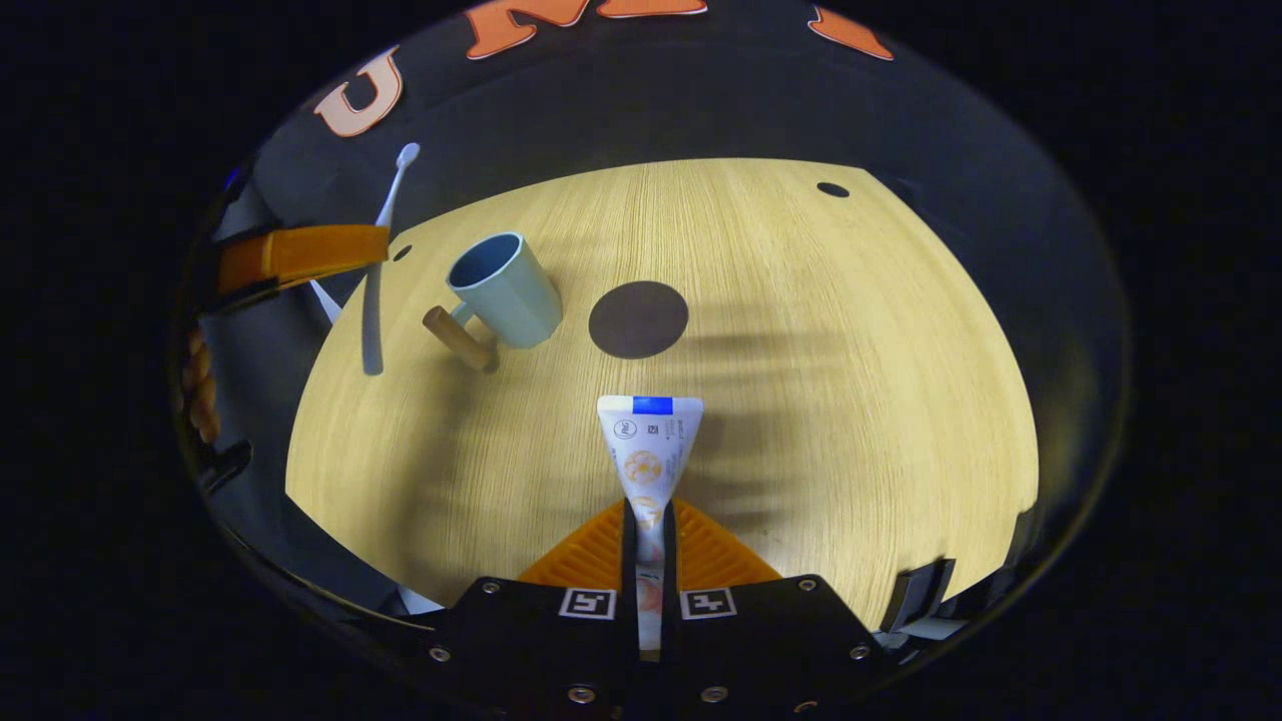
1. In image coordinates where y increases downward, which object has the smaller y value: the cup or the white toothpaste tube? Answer in JSON.
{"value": "the cup"}
2. If the white toothpaste tube were picked up and set down right beside the cup, would it have moved mostly toward the camera or away from the camera? Answer in JSON.
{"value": "away from the camera"}
